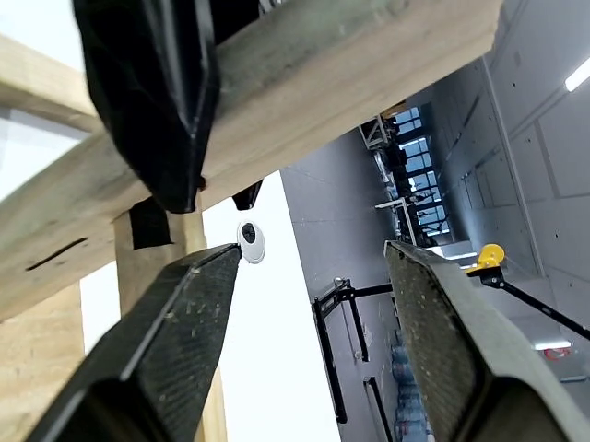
depth from camera for the crossbar at (x=349, y=63)
[A] 19 cm
[B] 9 cm
[C] 14 cm
[D] 7 cm
Answer: D
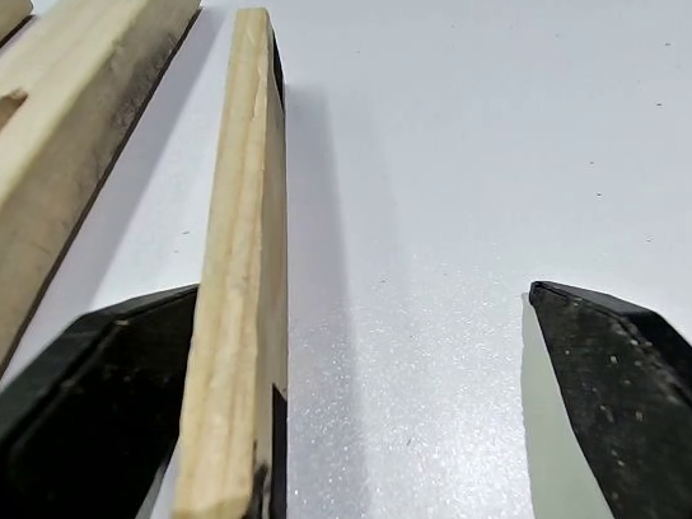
depth from camera for the crossbar at (x=242, y=305)
[A] 4 cm
[B] 7 cm
Answer: B
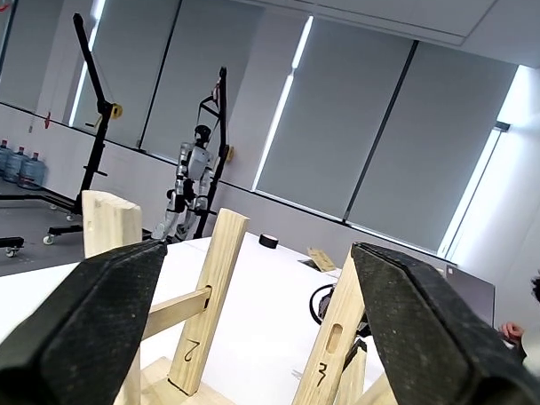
depth from camera for the spot at pixel (x=129, y=263)
[A] 17 cm
[B] 7 cm
[C] 11 cm
Answer: B
